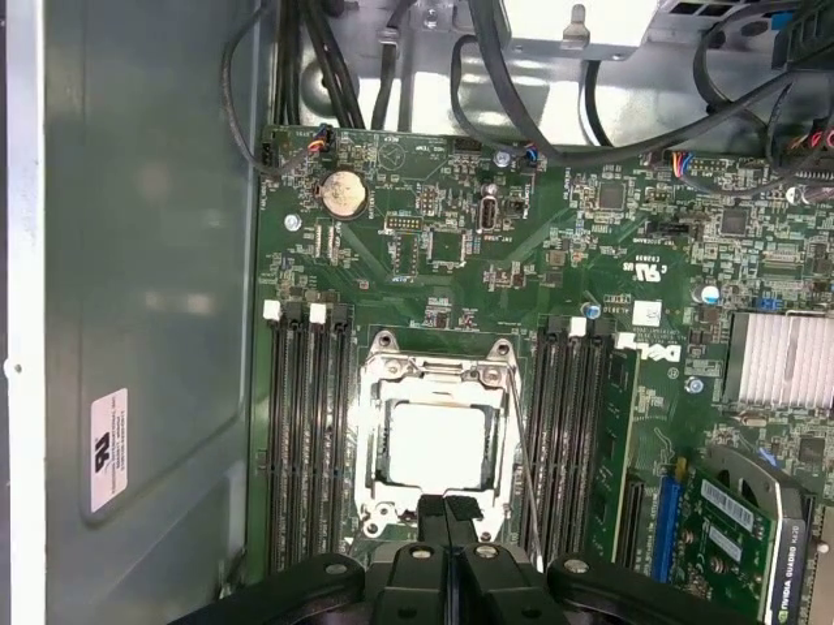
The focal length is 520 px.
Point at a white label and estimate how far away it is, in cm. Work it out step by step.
Location: (111, 449)
Edges: (109, 393), (109, 501)
Size in the image = 501 − 393 = 108 px
Physical size ≈ 3.1 cm
Distance = focal length × physical size / size in the image = 520 × 3.1 / 108 = 14.9 cm
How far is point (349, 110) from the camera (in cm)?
25.0
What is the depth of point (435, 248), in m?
0.246
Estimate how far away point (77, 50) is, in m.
0.107
